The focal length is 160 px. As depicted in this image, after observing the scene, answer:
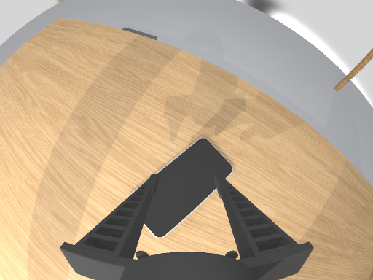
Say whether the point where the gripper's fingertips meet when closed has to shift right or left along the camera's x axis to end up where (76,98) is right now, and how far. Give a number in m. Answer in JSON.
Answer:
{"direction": "left", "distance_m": 0.214}

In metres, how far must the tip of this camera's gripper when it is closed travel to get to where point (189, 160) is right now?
0.07

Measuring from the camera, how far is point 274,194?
0.25 meters

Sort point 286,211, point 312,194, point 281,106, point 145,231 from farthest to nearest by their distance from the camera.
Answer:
point 281,106 → point 312,194 → point 286,211 → point 145,231

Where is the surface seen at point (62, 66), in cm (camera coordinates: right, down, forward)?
(-29.8, -17.7, 28.9)

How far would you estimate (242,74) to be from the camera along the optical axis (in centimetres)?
155.0

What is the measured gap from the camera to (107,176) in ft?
0.71

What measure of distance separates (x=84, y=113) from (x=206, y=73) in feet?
0.85

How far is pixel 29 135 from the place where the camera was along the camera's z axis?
21.3 centimetres

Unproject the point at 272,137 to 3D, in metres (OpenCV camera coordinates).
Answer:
(0.170, -0.004, 0.292)

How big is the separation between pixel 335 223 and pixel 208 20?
2660 mm

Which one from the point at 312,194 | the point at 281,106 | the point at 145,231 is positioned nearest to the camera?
the point at 145,231

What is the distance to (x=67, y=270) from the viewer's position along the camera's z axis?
14.3 centimetres

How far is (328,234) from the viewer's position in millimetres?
223

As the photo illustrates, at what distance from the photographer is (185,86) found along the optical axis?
1.008ft

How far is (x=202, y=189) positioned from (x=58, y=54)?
481 mm

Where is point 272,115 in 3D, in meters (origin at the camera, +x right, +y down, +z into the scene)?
(0.184, -0.054, 0.317)

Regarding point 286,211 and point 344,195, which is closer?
point 286,211

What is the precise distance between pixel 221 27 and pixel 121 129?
7.921 feet

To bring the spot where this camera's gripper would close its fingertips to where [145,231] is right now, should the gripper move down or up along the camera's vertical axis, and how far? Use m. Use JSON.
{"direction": "down", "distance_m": 0.086}

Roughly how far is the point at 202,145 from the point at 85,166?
186mm

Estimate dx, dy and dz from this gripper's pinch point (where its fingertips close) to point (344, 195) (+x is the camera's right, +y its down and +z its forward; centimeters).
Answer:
(41.2, 10.3, 9.8)

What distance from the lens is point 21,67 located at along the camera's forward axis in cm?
27.3

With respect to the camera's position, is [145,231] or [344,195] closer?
[145,231]

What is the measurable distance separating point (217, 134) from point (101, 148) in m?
0.19

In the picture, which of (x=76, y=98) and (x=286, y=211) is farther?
(x=76, y=98)

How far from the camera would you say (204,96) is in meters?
0.30
